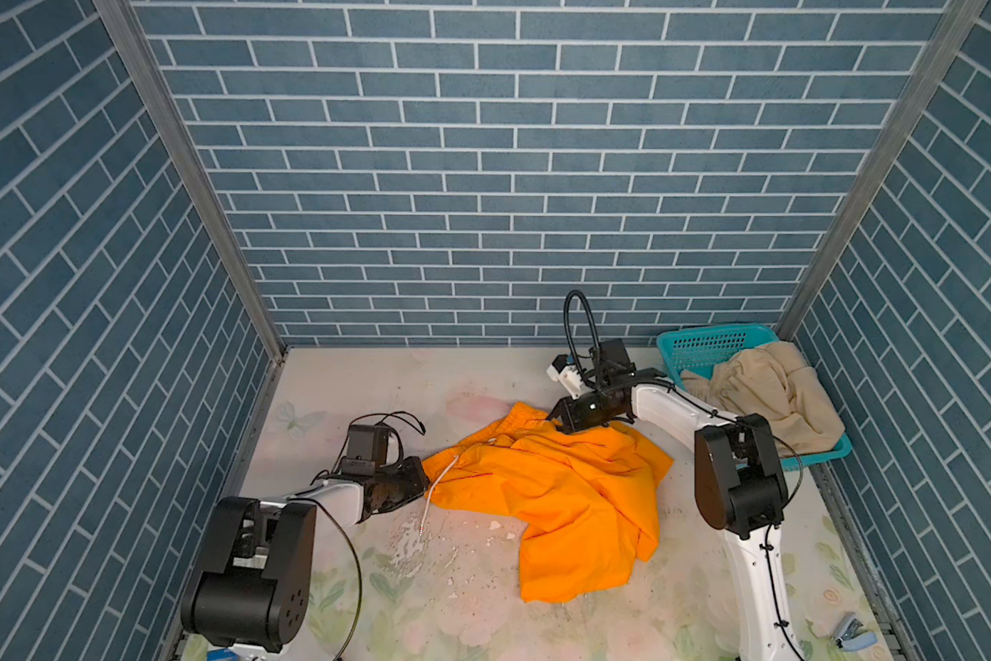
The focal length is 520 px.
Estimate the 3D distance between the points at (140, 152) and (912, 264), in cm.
126.3
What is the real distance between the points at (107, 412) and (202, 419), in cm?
24.3
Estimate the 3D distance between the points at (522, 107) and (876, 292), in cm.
70.8
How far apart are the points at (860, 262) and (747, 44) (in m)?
0.460
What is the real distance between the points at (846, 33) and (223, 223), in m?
1.106
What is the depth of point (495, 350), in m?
1.261
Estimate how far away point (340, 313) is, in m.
1.219
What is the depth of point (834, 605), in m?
0.866
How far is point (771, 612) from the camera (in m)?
0.646
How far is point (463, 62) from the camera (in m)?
0.814
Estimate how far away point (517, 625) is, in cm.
84.5
